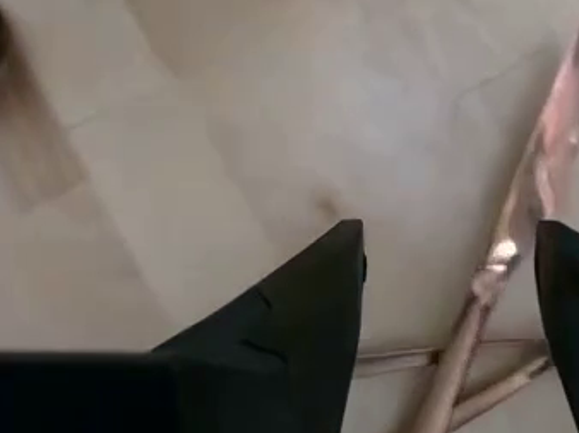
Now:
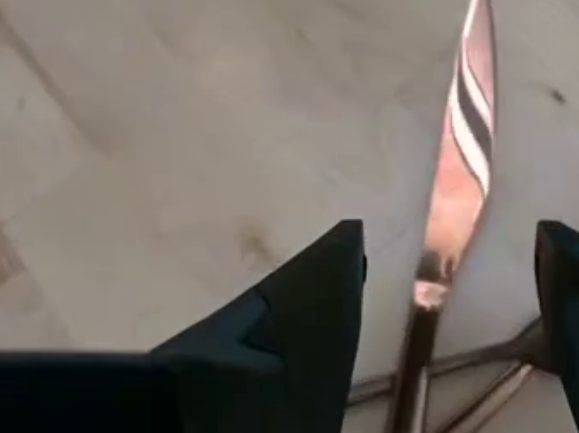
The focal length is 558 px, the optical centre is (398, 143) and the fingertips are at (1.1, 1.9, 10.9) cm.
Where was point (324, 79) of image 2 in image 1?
[411, 54]
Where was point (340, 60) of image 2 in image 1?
[431, 38]
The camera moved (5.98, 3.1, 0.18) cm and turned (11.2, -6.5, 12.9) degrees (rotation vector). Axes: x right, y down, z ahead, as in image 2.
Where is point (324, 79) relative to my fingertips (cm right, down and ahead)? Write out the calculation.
Match in image 1: (411, 54)
Lens distortion: small
Without the rotation = (411, 54) rotated by (-11.2, 6.5, -12.9) degrees = (466, 155)
Disparity in x = 466 − 324 = 142 px
Pixels from centre = 466 − 398 = 68 px
Depth = (focal length × move right − pixels from centre × move ahead) / disparity = (558 × 5.98 − 68 × 0.18) / 142 = (3336.84 − 12.24) / 142 = 3324.6 / 142 = 23.4 cm
Right of the camera = (x − centre x) × depth / focal length = (324 − 398) × 23.4 / 558 = -3.1 cm
Down from the camera = (y − centre y) × depth / focal length = (79 − 143) × 23.4 / 558 = -2.7 cm
From the fingertips = (right, down, depth) − fingertips = (-3.1, -2.7, 23.4) − (1.1, 1.9, 10.9) = (-4.2, -4.6, 12.5) cm
If I closed now, would that point be between the fingertips? no
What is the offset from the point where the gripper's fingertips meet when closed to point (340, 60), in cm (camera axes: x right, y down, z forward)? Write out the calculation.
Match in image 1: (431, 38)
Lens distortion: small
Without the rotation = (431, 38) rotated by (-11.2, 6.5, -12.9) degrees = (482, 135)
Disparity in x = 482 − 340 = 142 px
Pixels from centre = 482 − 398 = 84 px
Depth = (focal length × move right − pixels from centre × move ahead) / disparity = (558 × 5.98 − 84 × 0.18) / 142 = (3336.84 − 15.12) / 142 = 3321.72 / 142 = 23.4 cm
Right of the camera = (x − centre x) × depth / focal length = (340 − 398) × 23.4 / 558 = -2.4 cm
Down from the camera = (y − centre y) × depth / focal length = (60 − 143) × 23.4 / 558 = -3.5 cm
From the fingertips = (right, down, depth) − fingertips = (-2.4, -3.5, 23.4) − (1.1, 1.9, 10.9) = (-3.5, -5.4, 12.5) cm
If I closed now, would that point be between the fingertips? no
